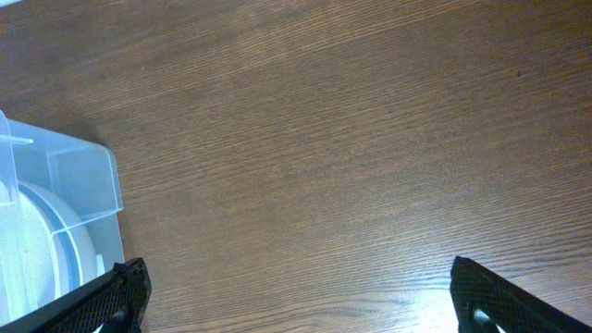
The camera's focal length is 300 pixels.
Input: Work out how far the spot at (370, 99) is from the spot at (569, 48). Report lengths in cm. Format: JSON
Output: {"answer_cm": 20.0}
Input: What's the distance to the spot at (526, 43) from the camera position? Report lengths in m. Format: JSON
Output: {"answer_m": 0.298}
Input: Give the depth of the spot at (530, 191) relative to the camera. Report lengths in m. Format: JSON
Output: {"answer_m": 0.293}
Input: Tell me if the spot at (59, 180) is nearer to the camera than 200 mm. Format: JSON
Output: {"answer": false}
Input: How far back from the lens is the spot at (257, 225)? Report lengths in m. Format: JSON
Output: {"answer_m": 0.312}
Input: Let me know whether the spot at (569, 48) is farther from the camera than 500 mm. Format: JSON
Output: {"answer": false}
